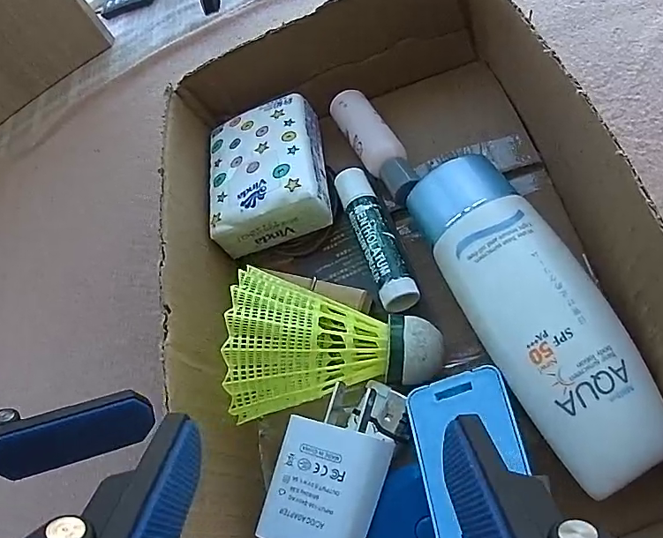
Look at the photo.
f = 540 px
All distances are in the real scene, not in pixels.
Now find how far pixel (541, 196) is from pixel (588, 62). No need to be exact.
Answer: Roughly 10 centimeters in a straight line.
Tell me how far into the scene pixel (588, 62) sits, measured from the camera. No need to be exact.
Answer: Its depth is about 26 centimeters.
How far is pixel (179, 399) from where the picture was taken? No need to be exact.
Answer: 19 centimeters from the camera.
